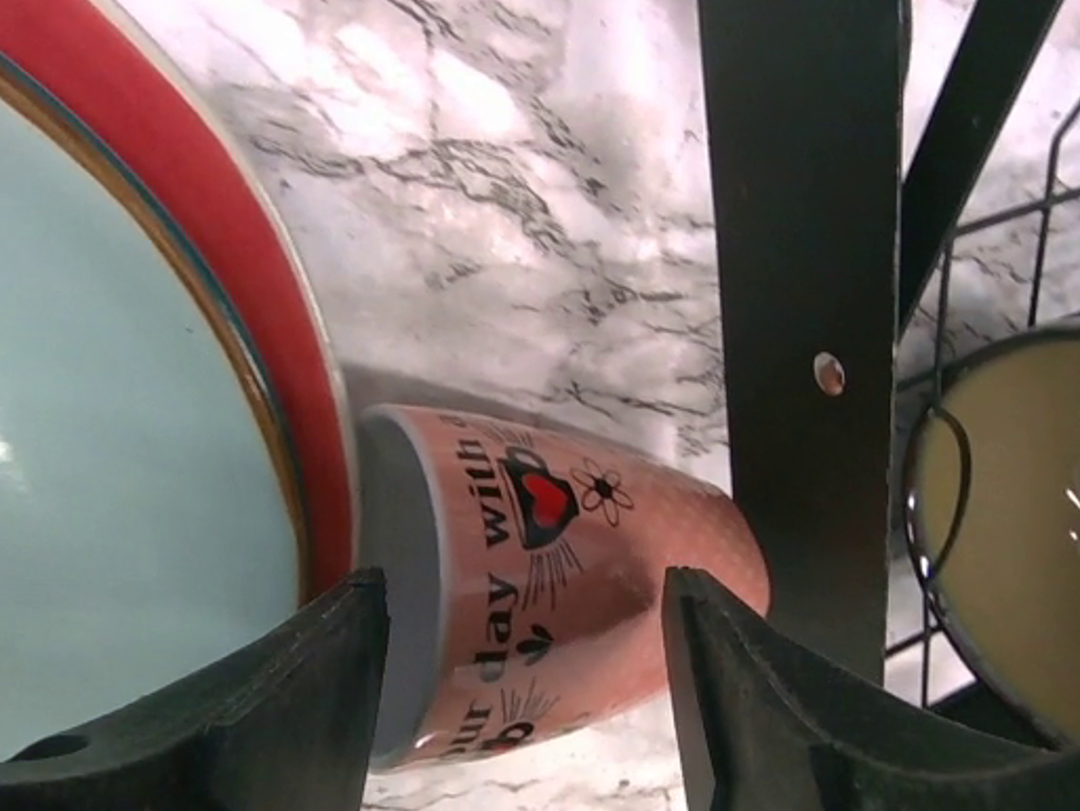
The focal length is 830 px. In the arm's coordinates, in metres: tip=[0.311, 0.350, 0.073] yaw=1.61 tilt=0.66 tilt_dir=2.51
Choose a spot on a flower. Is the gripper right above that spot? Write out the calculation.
Flower: pixel (601, 485)
Spot straight below the gripper: (529, 590)
Error right in the image ≈ 0.019 m
Error up in the image ≈ 0.014 m
Image right, in the arm's axes = (cos(yaw), sin(yaw)) = (cos(1.61), sin(1.61)) = (-0.039, 0.999)
Image up, in the arm's axes = (-sin(yaw), cos(yaw)) = (-0.999, -0.039)
Move = error right · image right + error up · image up = 0.019 · (-0.039, 0.999) + 0.014 · (-0.999, -0.039) = (-0.015, 0.018) m
New position = tip + move = (0.311, 0.350) + (-0.015, 0.018) = (0.296, 0.368) m
Length of the move = √((-0.015)² + 0.018²) = 0.023 m
Lined up (within 0.02 m)? 0.023 ≥ 0.02, so no
